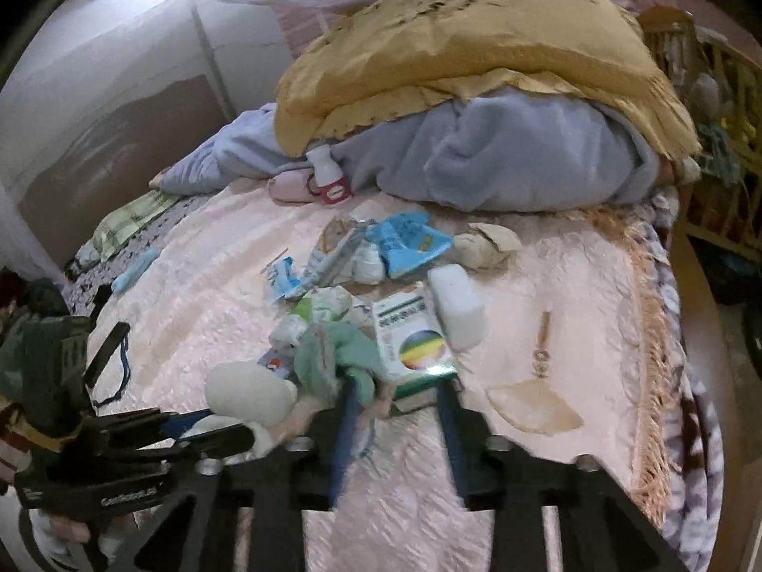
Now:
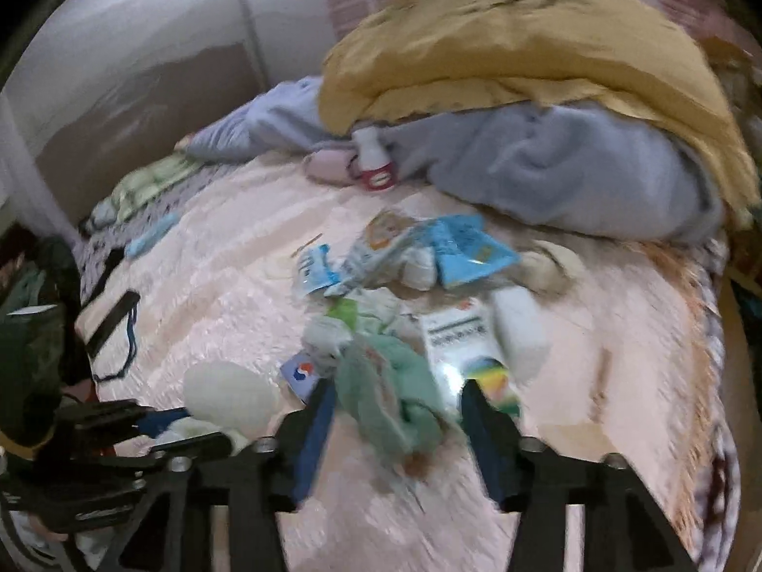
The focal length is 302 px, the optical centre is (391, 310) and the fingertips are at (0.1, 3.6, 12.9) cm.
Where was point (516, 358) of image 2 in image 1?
[450, 325]
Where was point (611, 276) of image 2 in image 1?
[550, 245]
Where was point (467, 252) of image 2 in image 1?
[411, 244]
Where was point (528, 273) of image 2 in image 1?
[465, 253]
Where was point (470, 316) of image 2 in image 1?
[414, 297]
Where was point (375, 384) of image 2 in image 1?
[322, 358]
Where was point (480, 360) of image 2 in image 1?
[421, 333]
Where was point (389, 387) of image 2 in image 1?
[328, 356]
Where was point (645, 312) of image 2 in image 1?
[586, 272]
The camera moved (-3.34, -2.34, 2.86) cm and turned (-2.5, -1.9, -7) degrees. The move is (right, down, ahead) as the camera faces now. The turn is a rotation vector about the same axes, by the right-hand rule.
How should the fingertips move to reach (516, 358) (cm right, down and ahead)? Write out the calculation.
In image 1: (450, 325)
Lens distortion: too large to triangulate
Depth ≈ 18.2 cm
Right of the camera ≈ 8.0 cm
Down from the camera ≈ 3.1 cm
Offset = (right, down, depth) - fingertips = (8.0, 3.1, 18.2) - (0.1, 3.6, 12.9) = (7.9, -0.5, 5.3) cm
Between the fingers? no
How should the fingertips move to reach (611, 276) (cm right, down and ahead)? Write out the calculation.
In image 1: (550, 245)
Lens distortion: too large to triangulate
Depth ≈ 23.2 cm
Right of the camera ≈ 21.0 cm
Down from the camera ≈ -3.3 cm
Offset = (right, down, depth) - fingertips = (21.0, -3.3, 23.2) - (0.1, 3.6, 12.9) = (20.9, -6.9, 10.3) cm
Between the fingers? no
